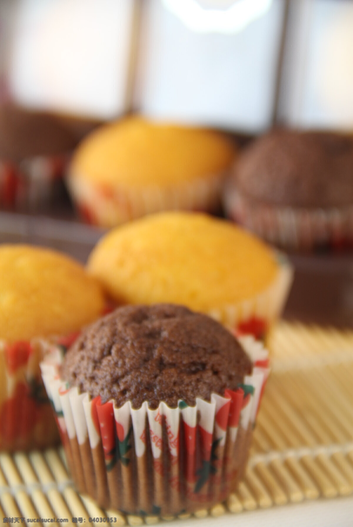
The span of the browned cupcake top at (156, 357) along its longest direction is 5cm.
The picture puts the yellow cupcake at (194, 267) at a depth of 32cm.
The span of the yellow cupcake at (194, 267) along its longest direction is 7cm.
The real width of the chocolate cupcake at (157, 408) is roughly 7cm.
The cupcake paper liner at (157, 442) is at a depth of 25cm.
